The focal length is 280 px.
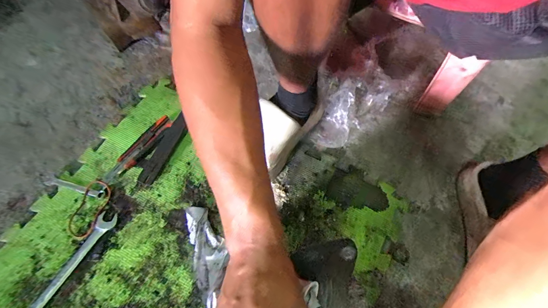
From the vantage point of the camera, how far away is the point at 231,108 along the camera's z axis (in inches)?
10.43

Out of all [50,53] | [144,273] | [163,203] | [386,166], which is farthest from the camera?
[50,53]

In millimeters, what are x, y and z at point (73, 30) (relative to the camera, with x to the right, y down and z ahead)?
(-560, -346, 778)

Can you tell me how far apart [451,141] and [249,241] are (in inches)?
20.53

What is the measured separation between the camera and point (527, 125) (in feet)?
2.036

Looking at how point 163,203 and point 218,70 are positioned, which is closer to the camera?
point 218,70

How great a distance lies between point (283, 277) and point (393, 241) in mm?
310

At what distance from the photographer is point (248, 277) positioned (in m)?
0.249

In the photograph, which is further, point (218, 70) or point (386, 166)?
point (386, 166)

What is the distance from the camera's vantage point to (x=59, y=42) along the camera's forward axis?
72.4 cm

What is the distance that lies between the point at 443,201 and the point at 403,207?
8.1 centimetres

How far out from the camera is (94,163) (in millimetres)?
537

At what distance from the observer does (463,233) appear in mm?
509

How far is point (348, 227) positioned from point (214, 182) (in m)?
0.301

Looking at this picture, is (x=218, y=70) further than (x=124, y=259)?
No

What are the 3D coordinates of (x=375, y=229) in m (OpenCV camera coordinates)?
(0.180, 0.134, 0.494)

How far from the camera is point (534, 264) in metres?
0.167

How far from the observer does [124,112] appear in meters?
0.580

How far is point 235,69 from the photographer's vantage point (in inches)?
10.62

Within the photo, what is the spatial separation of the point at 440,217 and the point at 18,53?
898 millimetres

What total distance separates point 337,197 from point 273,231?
0.268 meters

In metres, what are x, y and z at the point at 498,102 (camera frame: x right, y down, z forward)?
(0.516, -0.119, 0.640)

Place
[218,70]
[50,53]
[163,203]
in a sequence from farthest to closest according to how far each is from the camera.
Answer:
[50,53] > [163,203] > [218,70]
